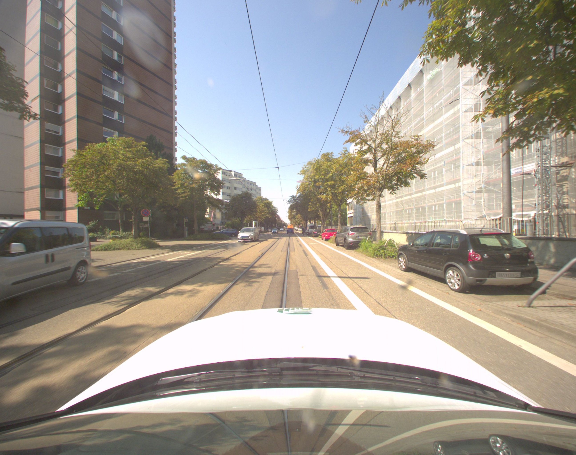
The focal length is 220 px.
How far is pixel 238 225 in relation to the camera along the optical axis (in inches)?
2550

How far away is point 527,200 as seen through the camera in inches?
523

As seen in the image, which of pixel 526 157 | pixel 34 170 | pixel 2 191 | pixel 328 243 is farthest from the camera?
pixel 2 191

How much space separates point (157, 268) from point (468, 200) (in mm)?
19930

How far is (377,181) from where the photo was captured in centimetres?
1200

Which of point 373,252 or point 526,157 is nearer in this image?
point 373,252

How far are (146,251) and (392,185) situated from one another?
16.9 metres

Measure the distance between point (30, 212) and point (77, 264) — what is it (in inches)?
1423

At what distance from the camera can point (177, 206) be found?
2791 cm

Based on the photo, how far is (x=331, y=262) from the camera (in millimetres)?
9342

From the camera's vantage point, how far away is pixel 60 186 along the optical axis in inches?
1111

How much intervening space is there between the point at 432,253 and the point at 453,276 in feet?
3.03

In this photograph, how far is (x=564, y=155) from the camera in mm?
11318

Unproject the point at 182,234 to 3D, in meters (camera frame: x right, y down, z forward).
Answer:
(-16.92, 1.25, 33.37)

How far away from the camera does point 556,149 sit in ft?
38.1

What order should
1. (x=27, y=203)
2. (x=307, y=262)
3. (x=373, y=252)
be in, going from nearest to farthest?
(x=307, y=262) → (x=373, y=252) → (x=27, y=203)

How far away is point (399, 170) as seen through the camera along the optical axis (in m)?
12.0

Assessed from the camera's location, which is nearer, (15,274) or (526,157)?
(15,274)

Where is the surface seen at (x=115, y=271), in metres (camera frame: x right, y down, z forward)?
(-6.68, 1.68, 8.12)

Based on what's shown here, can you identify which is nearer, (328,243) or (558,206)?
(558,206)

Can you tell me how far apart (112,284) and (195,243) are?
17240 mm

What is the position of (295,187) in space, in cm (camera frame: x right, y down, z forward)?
(47, -536, 3014)

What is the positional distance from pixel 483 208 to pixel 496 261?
43.0 feet
